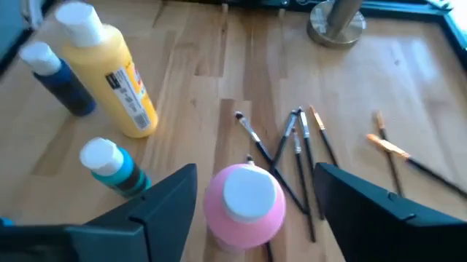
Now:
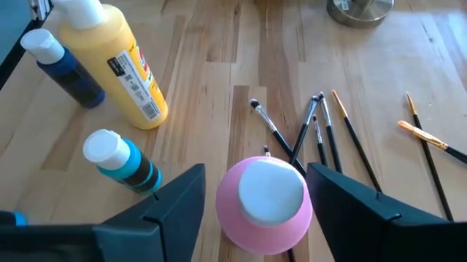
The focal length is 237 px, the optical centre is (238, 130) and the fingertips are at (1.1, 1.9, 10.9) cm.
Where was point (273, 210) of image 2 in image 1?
[253, 208]
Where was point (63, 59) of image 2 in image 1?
[60, 71]
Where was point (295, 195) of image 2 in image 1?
[270, 196]
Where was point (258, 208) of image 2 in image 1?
[240, 207]
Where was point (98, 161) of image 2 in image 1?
[95, 167]
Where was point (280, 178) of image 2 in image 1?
[259, 183]
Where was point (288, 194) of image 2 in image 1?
[265, 195]
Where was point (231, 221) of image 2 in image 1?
[216, 219]
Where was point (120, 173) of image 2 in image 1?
[113, 179]
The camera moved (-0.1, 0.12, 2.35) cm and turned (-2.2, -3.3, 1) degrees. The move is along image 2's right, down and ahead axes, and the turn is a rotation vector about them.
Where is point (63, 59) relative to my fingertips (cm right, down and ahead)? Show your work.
In image 1: (60, 71)
Lens distortion: small
With the camera's turn undone = (60, 71) rotated by (2.2, 3.3, -1) degrees = (78, 67)
Disparity in x = 78 - 63 = 15 px
Pixels from centre = 78 - 238 = -160 px
Depth = (focal length · move right - pixels from centre · move ahead) / disparity = (237 · (-0.1) - (-160) · 2.35) / 15 = (-23.7 - (-376)) / 15 = 352.3 / 15 = 23.5 cm
Right of the camera ≈ -17.5 cm
Down from the camera ≈ -7.2 cm
From the fingertips = (right, down, depth) - fingertips = (-17.5, -7.2, 23.5) - (1.1, 1.9, 10.9) = (-18.6, -9.1, 12.6) cm
Between the fingers? no
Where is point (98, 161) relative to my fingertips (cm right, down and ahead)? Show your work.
In image 1: (95, 167)
Lens distortion: small
With the camera's turn undone = (95, 167) rotated by (2.2, 3.3, -1) degrees = (114, 159)
Disparity in x = 114 - 98 = 16 px
Pixels from centre = 114 - 238 = -124 px
Depth = (focal length · move right - pixels from centre · move ahead) / disparity = (237 · (-0.1) - (-124) · 2.35) / 16 = (-23.7 - (-291.4)) / 16 = 267.7 / 16 = 16.7 cm
Right of the camera = (x - centre x) · depth / focal length = (98 - 238) · 16.7 / 237 = -9.9 cm
Down from the camera = (y - centre y) · depth / focal length = (161 - 130) · 16.7 / 237 = 2.2 cm
From the fingertips = (right, down, depth) - fingertips = (-9.9, 2.2, 16.7) - (1.1, 1.9, 10.9) = (-11.0, 0.3, 5.8) cm
Between the fingers? no
